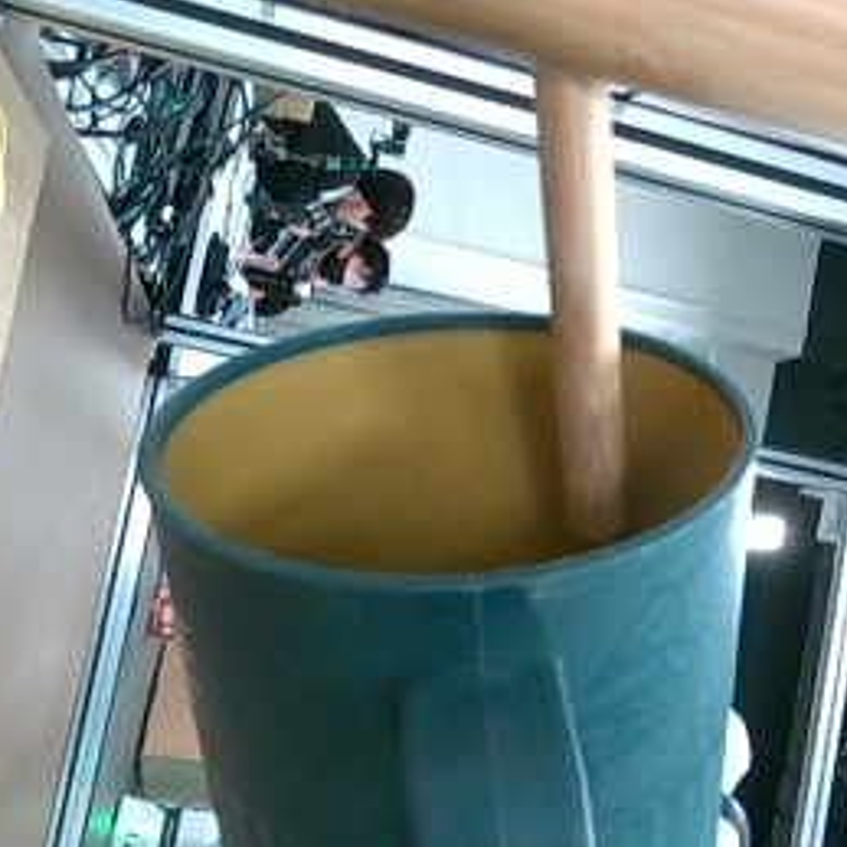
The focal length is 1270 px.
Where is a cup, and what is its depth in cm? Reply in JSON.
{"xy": [462, 704], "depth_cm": 13.5}
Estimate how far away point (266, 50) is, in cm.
74.0
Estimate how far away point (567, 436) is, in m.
0.18
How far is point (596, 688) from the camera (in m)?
0.15
